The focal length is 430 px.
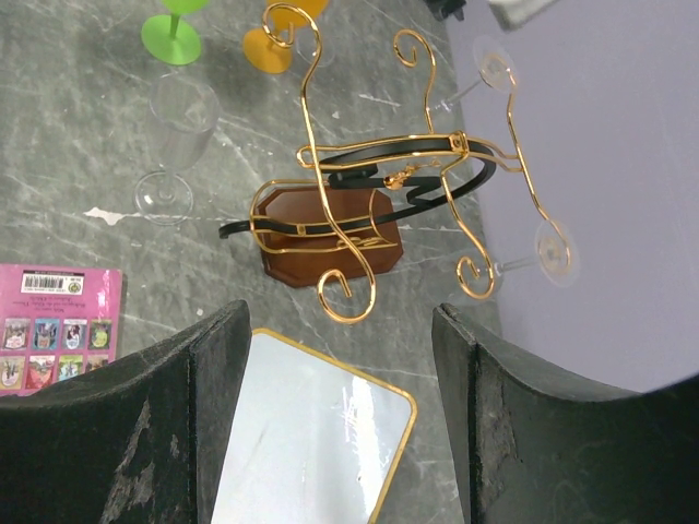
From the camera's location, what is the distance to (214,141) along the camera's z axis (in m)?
0.564

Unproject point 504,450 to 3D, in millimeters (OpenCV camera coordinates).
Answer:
(28, 37, 82)

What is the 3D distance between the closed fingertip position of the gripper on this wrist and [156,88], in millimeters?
288

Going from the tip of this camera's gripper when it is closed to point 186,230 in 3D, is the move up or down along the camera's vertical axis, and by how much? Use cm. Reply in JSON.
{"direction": "up", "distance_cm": 5.1}

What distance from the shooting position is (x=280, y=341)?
49.3 centimetres

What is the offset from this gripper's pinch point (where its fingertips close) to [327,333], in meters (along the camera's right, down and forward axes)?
(-0.038, 0.083, 0.426)

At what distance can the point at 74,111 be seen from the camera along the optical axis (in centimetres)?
49.5

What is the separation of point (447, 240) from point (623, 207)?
0.845 feet

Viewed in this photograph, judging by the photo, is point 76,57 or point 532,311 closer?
point 76,57

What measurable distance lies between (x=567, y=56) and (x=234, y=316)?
67.7 centimetres

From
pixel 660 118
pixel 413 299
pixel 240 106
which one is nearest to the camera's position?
pixel 660 118

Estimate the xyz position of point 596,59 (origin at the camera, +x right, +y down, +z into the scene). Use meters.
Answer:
(0.327, -0.273, 0.581)

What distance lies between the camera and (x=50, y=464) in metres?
0.054

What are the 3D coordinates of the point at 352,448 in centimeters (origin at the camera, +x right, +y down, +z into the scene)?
(-0.6, 19.0, 43.0)

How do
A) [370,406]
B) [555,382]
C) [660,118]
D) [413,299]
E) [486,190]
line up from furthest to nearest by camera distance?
[486,190]
[413,299]
[660,118]
[370,406]
[555,382]

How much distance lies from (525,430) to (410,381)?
566mm

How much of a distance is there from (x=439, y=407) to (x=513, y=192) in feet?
1.193

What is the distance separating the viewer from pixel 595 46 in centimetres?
58.2

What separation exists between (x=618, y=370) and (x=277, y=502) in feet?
1.458

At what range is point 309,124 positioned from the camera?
0.314 metres

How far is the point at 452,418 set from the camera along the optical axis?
12.2 centimetres

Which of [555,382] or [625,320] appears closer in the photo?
[555,382]

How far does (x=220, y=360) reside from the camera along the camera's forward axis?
0.112 m

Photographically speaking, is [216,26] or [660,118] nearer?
[660,118]

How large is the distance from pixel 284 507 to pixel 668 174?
0.561 meters

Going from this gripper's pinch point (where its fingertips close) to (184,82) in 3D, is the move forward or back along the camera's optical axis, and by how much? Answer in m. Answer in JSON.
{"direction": "forward", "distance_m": 0.199}

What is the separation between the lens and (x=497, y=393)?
86 millimetres
